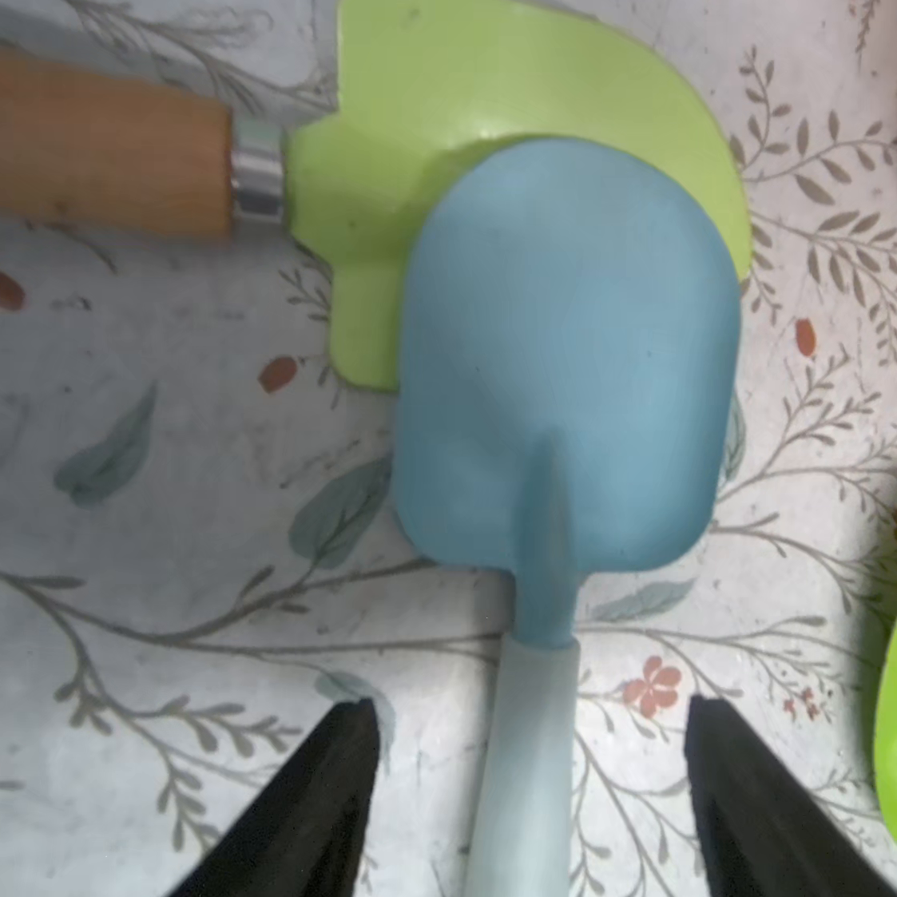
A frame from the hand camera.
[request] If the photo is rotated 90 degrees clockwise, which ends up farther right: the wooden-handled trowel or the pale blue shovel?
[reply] the wooden-handled trowel
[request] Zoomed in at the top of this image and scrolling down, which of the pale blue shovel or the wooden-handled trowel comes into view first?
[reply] the wooden-handled trowel
